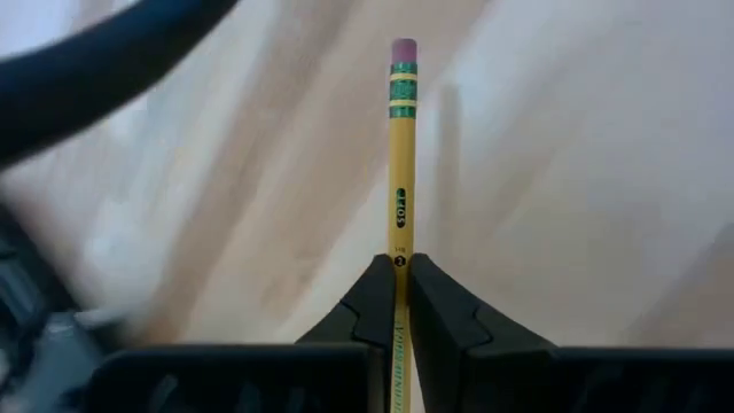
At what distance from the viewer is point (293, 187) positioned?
15.6 cm

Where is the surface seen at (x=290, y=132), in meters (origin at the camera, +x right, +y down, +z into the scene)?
(-0.033, -0.032, 0.154)

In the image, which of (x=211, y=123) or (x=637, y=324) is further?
(x=211, y=123)

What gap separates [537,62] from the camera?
111 millimetres

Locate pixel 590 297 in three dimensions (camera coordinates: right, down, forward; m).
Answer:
(0.066, 0.026, 0.110)

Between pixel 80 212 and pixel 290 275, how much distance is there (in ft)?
0.555

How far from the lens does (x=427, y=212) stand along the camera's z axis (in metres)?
0.130

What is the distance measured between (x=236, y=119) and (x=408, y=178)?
104 mm

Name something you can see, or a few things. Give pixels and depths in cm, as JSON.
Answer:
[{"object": "yellow pencil", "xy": [399, 171], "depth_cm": 9.8}]

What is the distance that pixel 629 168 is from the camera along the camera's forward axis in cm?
10.3

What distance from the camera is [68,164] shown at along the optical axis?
9.31 inches

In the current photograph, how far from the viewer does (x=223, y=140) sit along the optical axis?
0.566ft

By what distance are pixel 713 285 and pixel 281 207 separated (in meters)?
0.144

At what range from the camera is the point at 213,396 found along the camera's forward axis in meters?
0.036

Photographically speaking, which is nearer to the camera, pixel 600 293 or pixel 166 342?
pixel 600 293

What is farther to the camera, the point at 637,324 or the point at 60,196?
the point at 60,196

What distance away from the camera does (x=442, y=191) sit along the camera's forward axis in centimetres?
12.7

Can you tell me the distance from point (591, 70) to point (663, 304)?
68 mm
